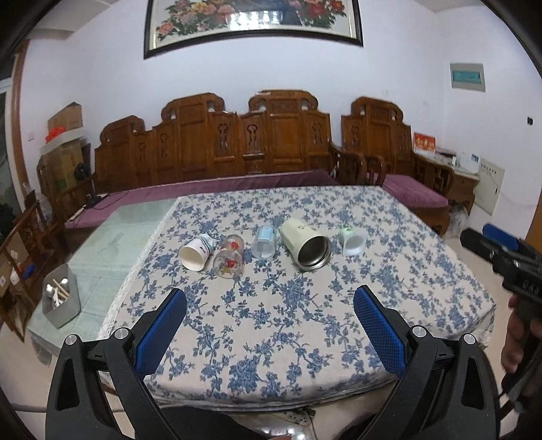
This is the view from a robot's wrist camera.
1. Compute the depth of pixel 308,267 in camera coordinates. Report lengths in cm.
47.7 cm.
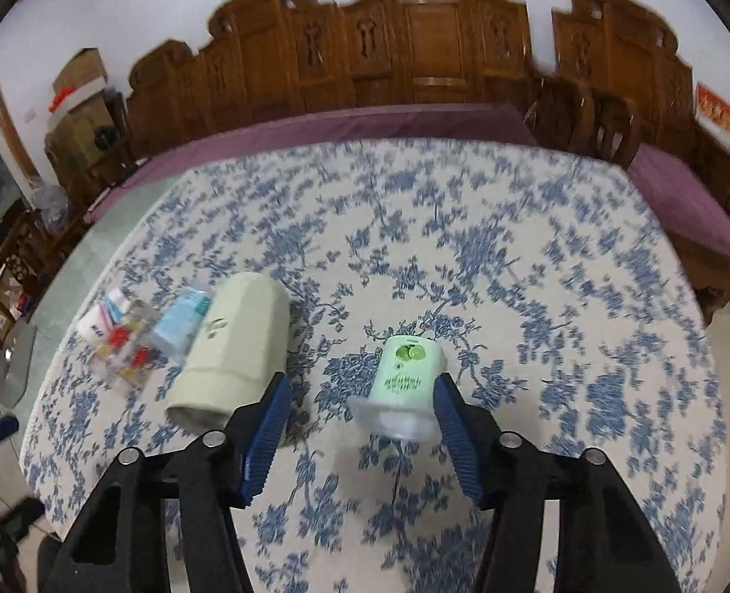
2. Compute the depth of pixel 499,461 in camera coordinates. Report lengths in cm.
6.9 cm.
